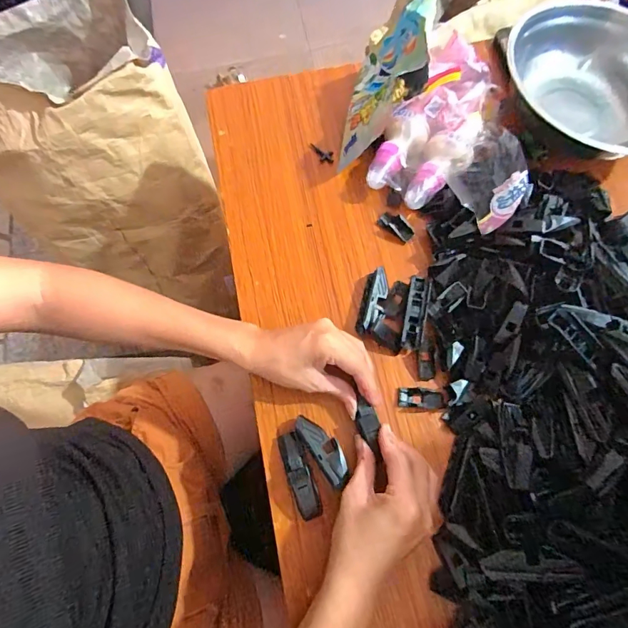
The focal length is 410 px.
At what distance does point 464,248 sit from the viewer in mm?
417

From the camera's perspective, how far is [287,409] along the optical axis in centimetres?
39.6

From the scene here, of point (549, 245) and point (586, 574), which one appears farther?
point (549, 245)

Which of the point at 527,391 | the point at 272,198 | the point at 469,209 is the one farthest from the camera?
the point at 272,198

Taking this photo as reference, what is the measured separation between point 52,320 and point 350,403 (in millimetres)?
263

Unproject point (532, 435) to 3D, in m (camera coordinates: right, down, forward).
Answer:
(0.180, 0.100, 0.342)

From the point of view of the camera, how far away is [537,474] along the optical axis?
331 millimetres

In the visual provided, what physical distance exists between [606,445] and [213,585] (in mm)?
417

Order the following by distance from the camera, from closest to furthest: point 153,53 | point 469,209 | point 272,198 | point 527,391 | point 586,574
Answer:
point 586,574 → point 527,391 → point 469,209 → point 272,198 → point 153,53

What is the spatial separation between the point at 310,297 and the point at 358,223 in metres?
0.103

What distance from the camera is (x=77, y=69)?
75.3cm

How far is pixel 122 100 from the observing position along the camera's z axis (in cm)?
58.3

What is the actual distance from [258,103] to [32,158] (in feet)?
1.163

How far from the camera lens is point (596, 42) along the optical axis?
1.508 feet

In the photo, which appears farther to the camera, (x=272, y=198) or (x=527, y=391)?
(x=272, y=198)

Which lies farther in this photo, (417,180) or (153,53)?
(153,53)

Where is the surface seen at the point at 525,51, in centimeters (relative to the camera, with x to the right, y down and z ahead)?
(23.9, -29.6, 46.8)

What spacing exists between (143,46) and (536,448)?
0.700 metres

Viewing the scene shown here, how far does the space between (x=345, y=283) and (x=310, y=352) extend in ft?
0.368

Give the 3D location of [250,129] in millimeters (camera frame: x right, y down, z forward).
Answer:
(-79, -228, 513)

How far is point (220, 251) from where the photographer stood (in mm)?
835

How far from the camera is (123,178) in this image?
2.121 ft

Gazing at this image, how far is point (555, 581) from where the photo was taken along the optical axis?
0.998ft
